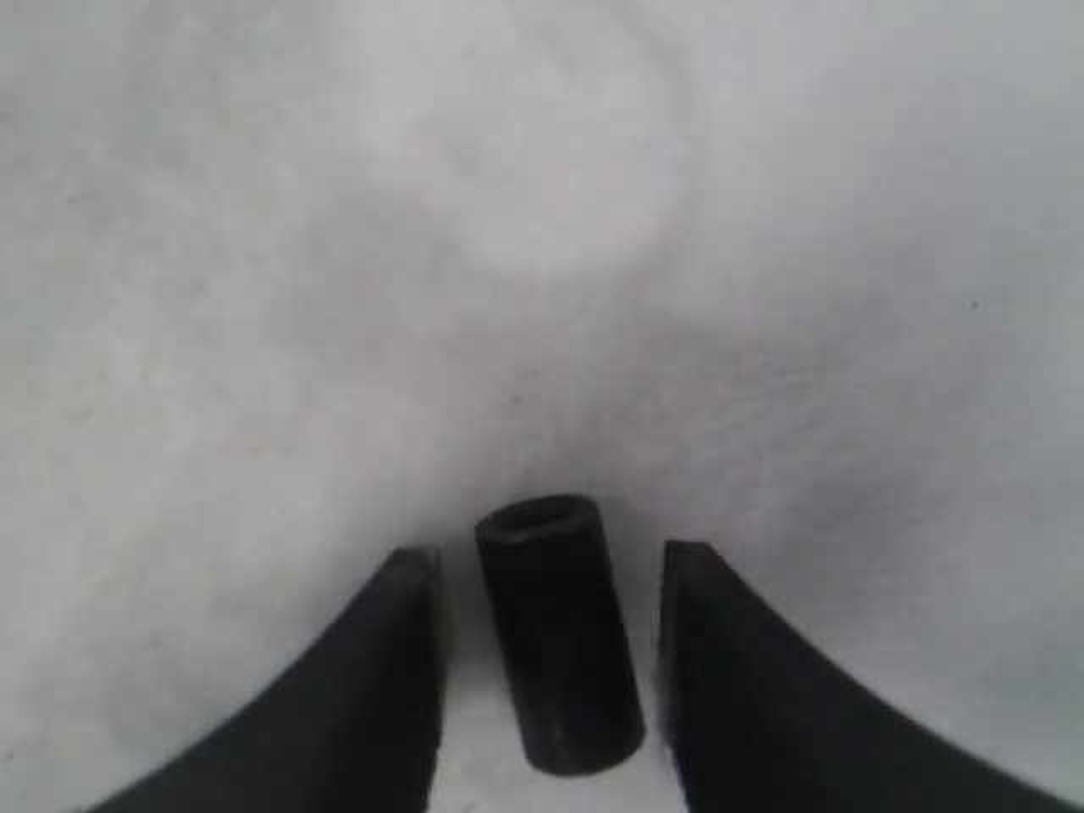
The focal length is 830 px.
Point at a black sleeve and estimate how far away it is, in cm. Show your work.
Location: (559, 651)
Opposite edges: (532, 498), (590, 775)
Size in pixels = √((590 - 532)² + (775 - 498)²) = 283 px
True size ≈ 3.9 cm
Depth = focal length · true size / size in pixels = 830 · 3.9 / 283 = 11.4 cm
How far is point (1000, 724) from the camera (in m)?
0.149
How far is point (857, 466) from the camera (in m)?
0.138
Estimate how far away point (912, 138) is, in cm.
13.5
